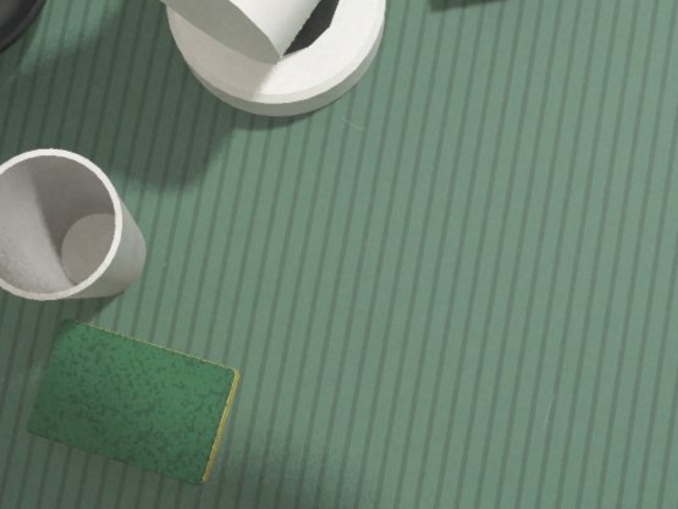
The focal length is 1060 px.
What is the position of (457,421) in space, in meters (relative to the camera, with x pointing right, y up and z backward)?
(0.065, -0.092, -0.585)

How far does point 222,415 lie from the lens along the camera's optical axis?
1.867 feet

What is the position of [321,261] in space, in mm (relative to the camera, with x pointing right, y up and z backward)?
(-10, -4, -598)

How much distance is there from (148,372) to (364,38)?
0.214 metres

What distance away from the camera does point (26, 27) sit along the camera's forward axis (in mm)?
572

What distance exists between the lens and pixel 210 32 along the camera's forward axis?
0.517 meters

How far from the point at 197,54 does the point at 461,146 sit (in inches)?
6.15

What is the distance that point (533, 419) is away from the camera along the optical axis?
1.916 ft

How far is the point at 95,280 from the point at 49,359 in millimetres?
94

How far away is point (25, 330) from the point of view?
1.960 ft

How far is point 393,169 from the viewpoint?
0.604 metres

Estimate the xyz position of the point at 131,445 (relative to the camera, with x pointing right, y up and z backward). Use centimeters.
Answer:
(-11.0, -10.1, -56.0)

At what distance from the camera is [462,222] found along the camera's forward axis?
0.599 metres

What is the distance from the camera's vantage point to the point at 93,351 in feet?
1.861

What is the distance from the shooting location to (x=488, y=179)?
0.602 metres
